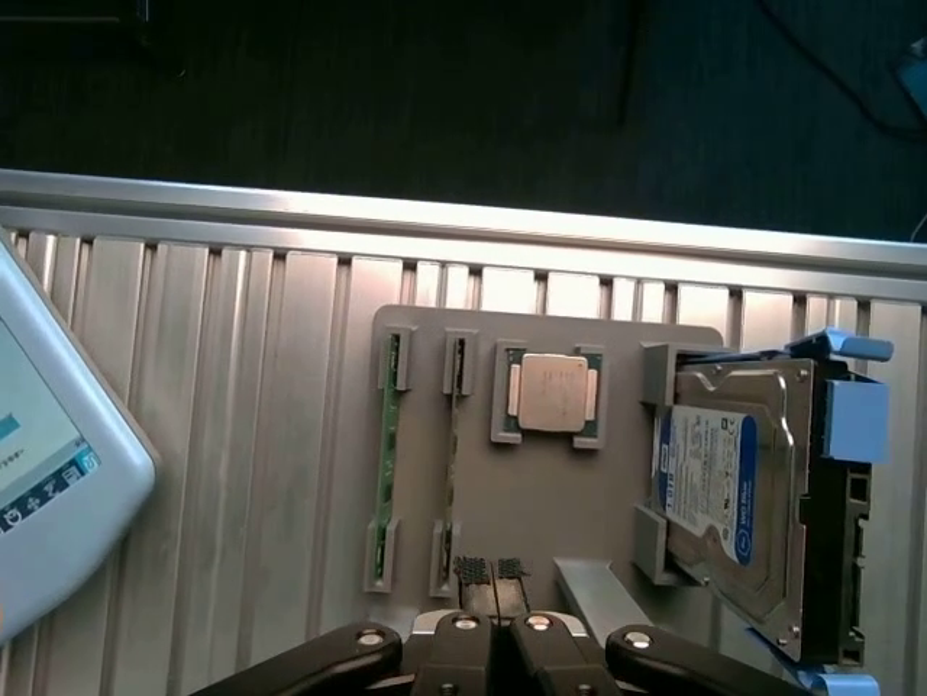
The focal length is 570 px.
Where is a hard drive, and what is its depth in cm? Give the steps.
Location: (764, 514)
Edges: (755, 628), (766, 360)
Apparent size = √((766 − 755)² + (628 − 360)²) = 268 px
Physical size ≈ 10.0 cm
Distance from the camera = focal length × physical size / apparent size = 570 × 10.0 / 268 = 21.3 cm
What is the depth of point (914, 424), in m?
0.349
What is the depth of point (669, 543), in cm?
29.4
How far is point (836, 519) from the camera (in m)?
0.187
